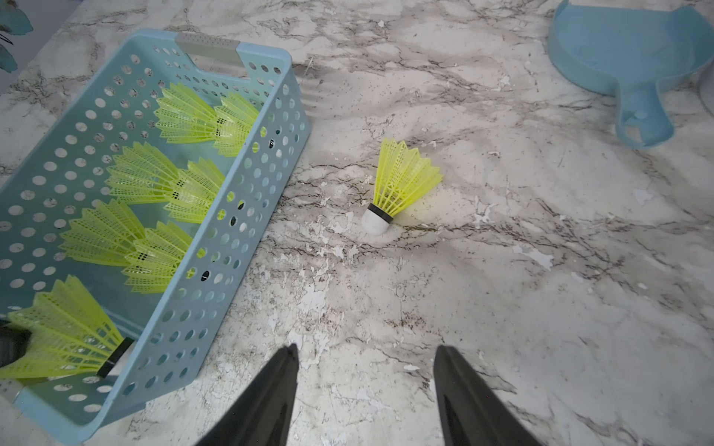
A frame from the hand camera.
<question>If a waterline drawn on the image rose steadily from its bottom edge, which of the neon yellow shuttlecock near 102,234 or the blue dustpan near 628,53 would it reach first?</question>
<answer>the neon yellow shuttlecock</answer>
<question>In a frame centered on the neon yellow shuttlecock near 102,234 with image x pointing right, is the x coordinate of the blue dustpan near 628,53 positive or negative?</question>
<answer>positive</answer>
<question>Suppose the blue dustpan near 628,53 moved straight down the image without any sideways drift. Would it end up in the left half of the frame?</question>
<answer>no</answer>
